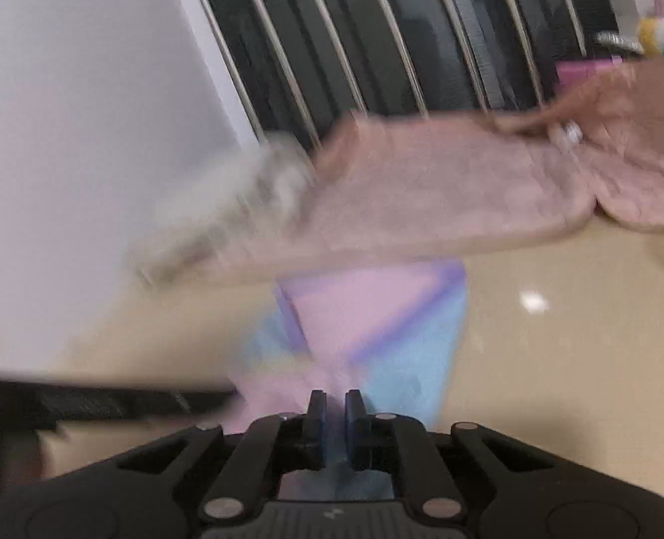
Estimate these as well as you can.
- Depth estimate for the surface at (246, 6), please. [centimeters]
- Depth: 78.4 centimeters.
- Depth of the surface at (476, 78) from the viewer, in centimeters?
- 68.9 centimeters, roughly.
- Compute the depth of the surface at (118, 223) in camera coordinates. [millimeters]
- 644 millimeters or so.
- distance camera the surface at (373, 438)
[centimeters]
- Its depth is about 9.8 centimeters.
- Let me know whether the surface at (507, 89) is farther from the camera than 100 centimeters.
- Nope.
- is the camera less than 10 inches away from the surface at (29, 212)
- Nope.
